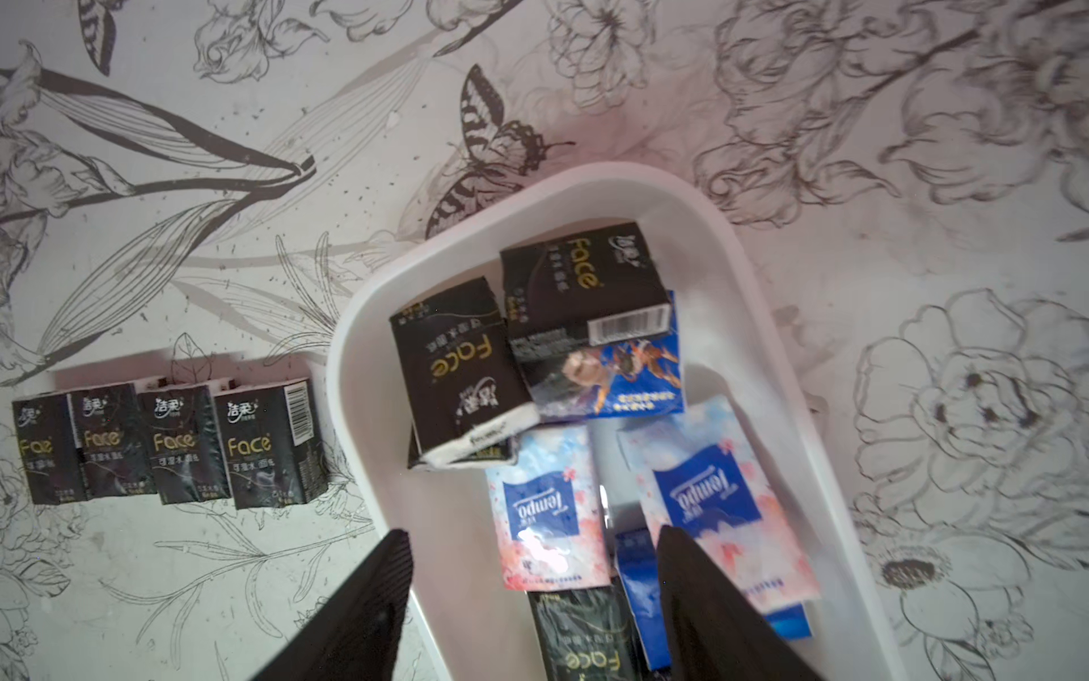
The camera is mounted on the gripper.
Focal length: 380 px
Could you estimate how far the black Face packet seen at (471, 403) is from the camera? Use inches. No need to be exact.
Around 6 inches.
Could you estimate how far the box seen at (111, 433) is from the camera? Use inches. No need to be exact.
Around 9 inches.
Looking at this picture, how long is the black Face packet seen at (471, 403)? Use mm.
Around 65 millimetres.
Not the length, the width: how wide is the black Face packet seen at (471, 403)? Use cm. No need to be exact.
Around 4 centimetres.
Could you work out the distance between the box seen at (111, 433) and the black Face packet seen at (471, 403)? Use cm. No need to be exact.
Around 23 centimetres.
